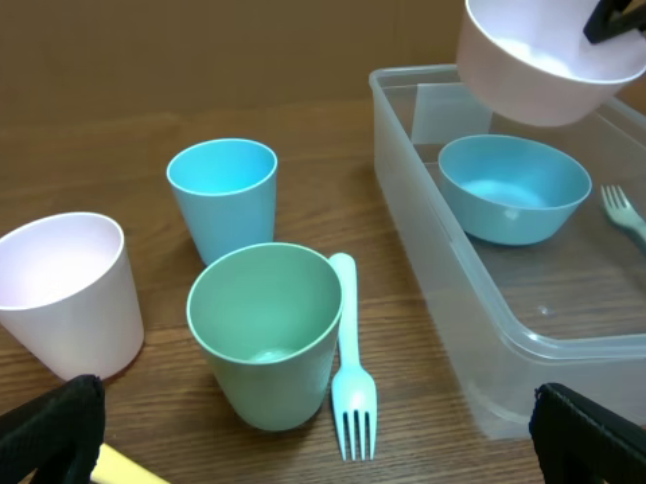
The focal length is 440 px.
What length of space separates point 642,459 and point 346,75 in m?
0.584

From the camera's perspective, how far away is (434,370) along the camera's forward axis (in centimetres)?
27.3

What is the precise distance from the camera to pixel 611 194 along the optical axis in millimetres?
350

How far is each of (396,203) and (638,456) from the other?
31.1 cm

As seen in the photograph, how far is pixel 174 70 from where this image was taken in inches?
21.51

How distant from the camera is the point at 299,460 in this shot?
23.1 cm

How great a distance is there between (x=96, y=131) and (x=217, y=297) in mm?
415

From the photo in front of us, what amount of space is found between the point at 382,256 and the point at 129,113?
1.347 feet

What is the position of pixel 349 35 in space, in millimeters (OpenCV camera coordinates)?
(33, -264, 557)

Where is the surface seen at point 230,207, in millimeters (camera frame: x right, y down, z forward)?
(-60, -22, 283)

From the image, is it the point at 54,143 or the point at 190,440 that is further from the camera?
the point at 54,143

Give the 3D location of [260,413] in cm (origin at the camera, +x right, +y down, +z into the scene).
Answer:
(-3.1, 8.6, 21.9)

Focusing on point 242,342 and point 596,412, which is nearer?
point 596,412

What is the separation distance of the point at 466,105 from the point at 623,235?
182mm

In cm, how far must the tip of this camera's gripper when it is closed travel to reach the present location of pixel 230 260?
14.4

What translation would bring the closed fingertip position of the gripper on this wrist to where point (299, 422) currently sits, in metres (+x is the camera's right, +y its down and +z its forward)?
(-0.012, 0.064, 0.142)

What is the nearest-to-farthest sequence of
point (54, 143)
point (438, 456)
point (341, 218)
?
1. point (438, 456)
2. point (341, 218)
3. point (54, 143)

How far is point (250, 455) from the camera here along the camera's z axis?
233 millimetres

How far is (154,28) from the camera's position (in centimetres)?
51.4

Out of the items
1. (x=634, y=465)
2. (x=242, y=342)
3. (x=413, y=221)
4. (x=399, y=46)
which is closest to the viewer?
(x=634, y=465)

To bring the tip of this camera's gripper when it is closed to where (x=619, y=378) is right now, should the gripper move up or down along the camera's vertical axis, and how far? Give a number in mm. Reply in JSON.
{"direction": "down", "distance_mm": 26}

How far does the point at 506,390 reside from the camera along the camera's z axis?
208mm

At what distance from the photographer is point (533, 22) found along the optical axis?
0.328 meters

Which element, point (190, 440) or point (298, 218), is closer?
point (190, 440)

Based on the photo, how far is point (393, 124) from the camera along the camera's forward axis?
1.067ft

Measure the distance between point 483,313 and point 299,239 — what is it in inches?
7.83

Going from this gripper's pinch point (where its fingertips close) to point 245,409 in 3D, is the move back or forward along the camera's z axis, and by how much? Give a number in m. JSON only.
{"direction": "forward", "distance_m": 0.125}
